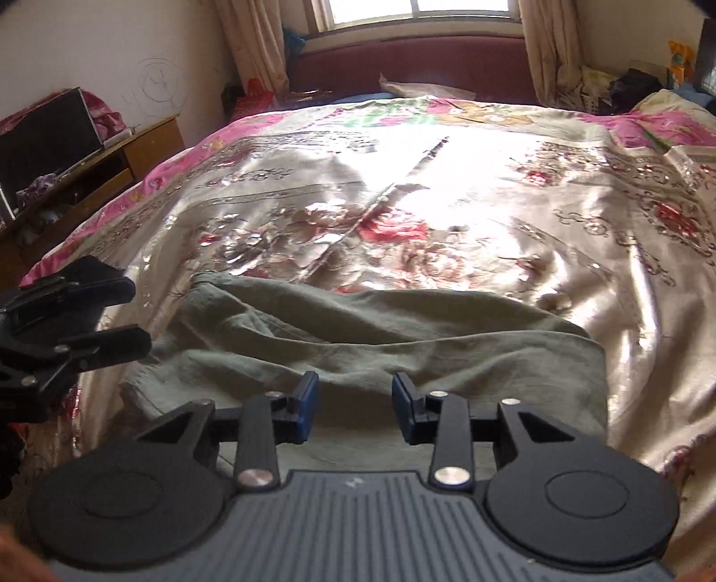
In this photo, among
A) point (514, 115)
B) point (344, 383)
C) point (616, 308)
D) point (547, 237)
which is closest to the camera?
point (344, 383)

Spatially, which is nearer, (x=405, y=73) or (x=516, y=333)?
(x=516, y=333)

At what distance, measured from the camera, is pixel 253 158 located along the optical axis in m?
0.689

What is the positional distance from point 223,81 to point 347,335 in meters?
2.682

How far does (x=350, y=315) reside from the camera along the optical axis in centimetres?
27.7

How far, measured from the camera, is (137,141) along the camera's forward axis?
116.1 cm

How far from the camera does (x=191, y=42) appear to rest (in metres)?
1.622

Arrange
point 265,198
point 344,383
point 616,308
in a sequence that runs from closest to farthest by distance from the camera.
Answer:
1. point 344,383
2. point 616,308
3. point 265,198

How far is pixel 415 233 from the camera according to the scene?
38.9 cm

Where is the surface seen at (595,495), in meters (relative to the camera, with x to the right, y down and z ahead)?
(0.046, 0.037, 0.042)

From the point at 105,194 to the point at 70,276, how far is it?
1.026 meters

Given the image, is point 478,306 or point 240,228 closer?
point 478,306

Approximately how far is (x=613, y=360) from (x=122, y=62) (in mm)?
2429

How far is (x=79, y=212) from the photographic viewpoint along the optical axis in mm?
978

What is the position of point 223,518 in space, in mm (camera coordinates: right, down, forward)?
(-22, 37, 45)

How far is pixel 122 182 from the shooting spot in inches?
45.29

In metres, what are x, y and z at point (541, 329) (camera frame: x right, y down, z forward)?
(0.145, 0.022, 0.228)

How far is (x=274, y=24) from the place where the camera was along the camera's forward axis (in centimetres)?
166.7

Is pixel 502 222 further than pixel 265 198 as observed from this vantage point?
No

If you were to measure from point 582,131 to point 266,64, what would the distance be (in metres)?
2.056

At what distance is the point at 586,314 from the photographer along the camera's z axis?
258 millimetres

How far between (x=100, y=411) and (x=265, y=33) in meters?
2.438

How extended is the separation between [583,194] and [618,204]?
0.211 feet
